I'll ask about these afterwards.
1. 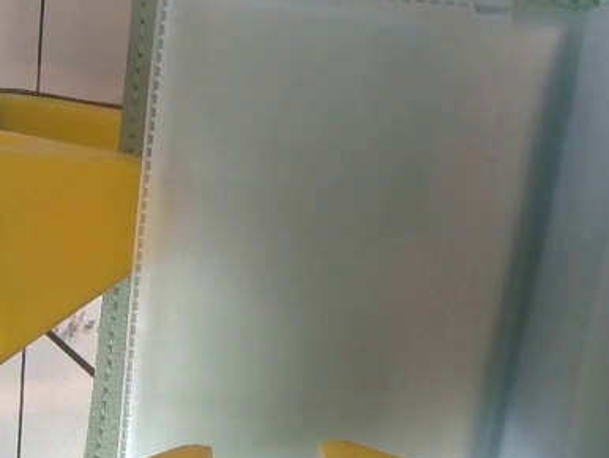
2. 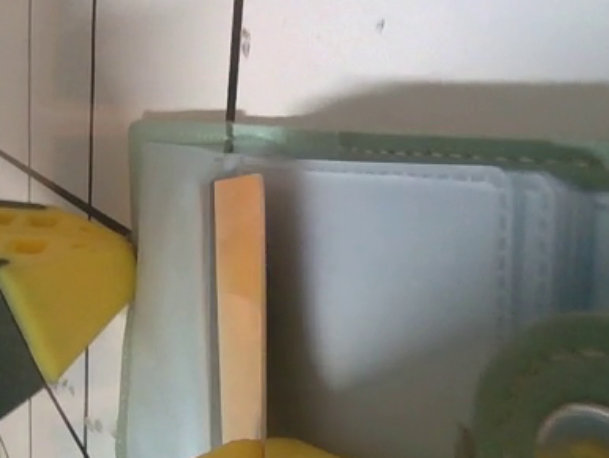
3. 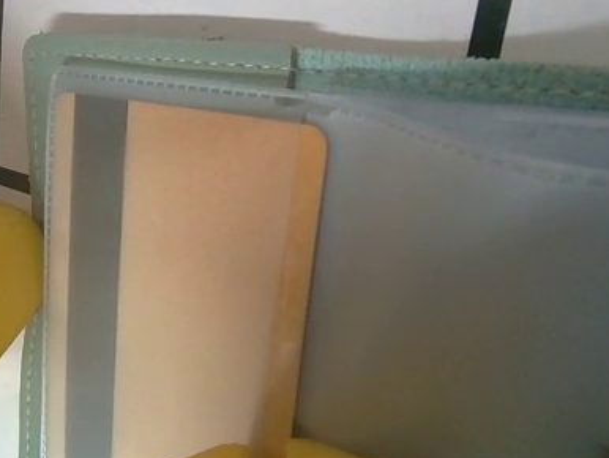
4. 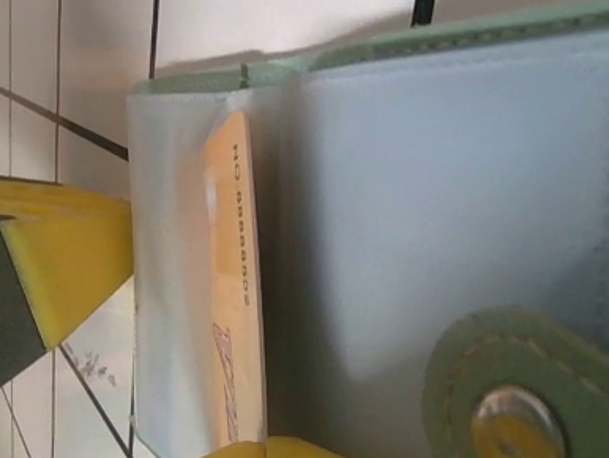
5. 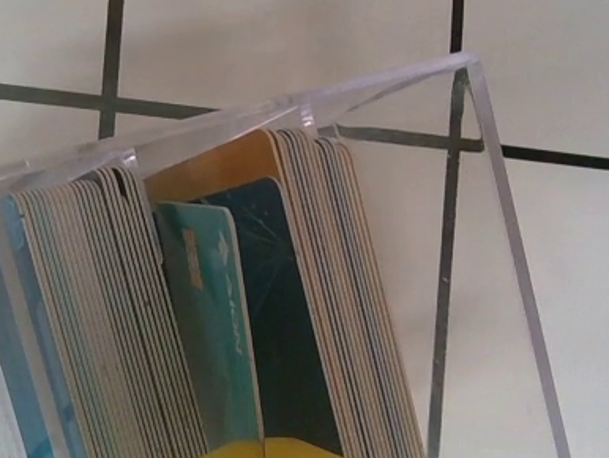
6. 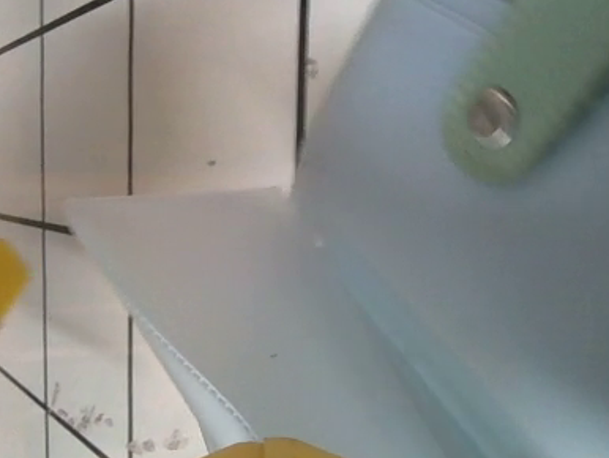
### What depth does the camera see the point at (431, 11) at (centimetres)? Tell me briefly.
13.8 cm or so.

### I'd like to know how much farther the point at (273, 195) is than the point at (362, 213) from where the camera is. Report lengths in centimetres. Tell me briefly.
2.3 cm, approximately.

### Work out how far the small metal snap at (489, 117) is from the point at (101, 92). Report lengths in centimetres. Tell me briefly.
About 18.5 cm.

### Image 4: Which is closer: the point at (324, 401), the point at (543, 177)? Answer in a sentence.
I'd say the point at (543, 177).

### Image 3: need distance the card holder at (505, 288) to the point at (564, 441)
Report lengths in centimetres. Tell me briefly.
Looks like 1.9 cm.

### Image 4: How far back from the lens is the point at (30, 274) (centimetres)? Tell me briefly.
Close to 14.7 cm.

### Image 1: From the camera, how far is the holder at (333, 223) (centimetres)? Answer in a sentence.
I'd say 10.1 cm.

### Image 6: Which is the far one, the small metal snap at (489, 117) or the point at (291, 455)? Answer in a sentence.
The small metal snap at (489, 117) is the more distant one.

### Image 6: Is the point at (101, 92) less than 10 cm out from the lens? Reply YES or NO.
NO.

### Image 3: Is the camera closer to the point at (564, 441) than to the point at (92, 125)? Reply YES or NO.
YES.

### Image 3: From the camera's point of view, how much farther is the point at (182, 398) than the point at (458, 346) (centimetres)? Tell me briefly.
Roughly 2.3 cm farther from the camera.

